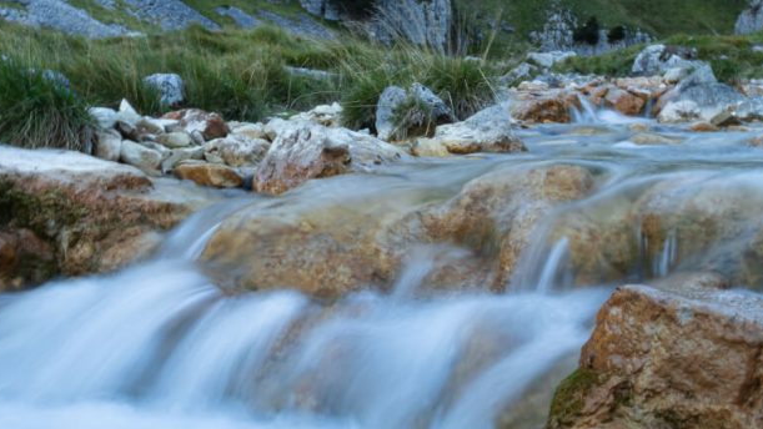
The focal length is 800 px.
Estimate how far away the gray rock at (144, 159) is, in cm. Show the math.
Opposite edges: (119, 150), (162, 165)
True size ≈ 36.3 cm
Size in the image = √((162 − 119)² + (165 − 150)²) = 46 px
Distance = focal length × true size / size in the image = 800 × 36.3 / 46 = 631.3 cm
